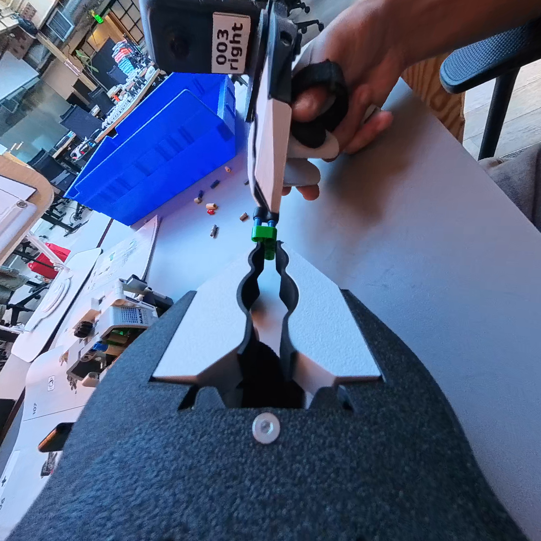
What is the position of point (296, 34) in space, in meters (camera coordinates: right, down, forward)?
(0.015, -0.143, 0.138)

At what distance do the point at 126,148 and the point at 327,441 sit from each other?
1.338 feet

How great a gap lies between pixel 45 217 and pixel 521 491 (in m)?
5.805

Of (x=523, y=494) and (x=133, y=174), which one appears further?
(x=133, y=174)

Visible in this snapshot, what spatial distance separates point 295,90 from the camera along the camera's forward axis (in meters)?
0.154

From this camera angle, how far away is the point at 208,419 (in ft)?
0.167

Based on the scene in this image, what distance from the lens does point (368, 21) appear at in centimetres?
16.2

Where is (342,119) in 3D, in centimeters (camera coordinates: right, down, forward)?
(5.8, -12.1, 18.3)

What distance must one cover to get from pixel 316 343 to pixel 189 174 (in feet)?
1.242

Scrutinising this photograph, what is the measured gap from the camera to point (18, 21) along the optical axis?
457.7 cm

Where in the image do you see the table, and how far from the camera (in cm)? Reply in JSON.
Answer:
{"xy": [410, 263], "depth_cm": 14.6}

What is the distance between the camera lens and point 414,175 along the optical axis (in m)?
0.175

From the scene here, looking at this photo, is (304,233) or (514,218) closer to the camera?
(514,218)

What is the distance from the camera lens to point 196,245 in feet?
0.950

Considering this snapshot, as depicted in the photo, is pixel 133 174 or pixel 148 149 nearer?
pixel 148 149

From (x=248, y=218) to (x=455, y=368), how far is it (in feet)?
0.717

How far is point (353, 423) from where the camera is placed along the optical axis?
5.1cm

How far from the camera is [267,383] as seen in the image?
0.501ft
